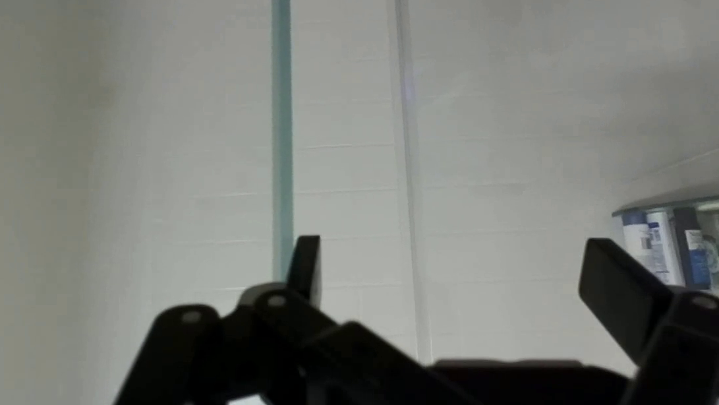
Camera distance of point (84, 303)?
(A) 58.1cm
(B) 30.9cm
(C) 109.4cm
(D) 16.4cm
(C)

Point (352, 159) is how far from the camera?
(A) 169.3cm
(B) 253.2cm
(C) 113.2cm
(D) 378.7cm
(C)

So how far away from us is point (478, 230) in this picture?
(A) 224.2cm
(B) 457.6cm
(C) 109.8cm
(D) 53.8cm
(C)

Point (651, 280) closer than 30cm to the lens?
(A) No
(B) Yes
(B)

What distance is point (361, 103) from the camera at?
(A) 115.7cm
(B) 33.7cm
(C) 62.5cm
(A)

